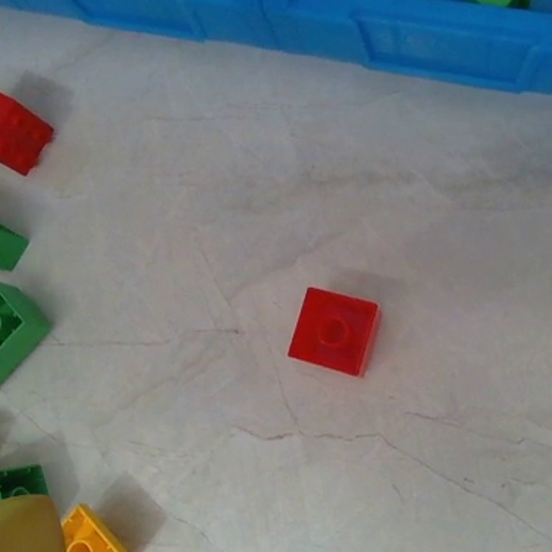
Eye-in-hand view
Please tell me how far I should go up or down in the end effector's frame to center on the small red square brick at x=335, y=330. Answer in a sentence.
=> For the arm to point straight at the small red square brick at x=335, y=330, its up/down shift in the gripper's own frame is 4 cm down.
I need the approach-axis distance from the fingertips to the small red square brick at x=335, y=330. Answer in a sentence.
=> Along the gripper's pointing direction, the small red square brick at x=335, y=330 lies ahead of the fingertips by 15 cm.
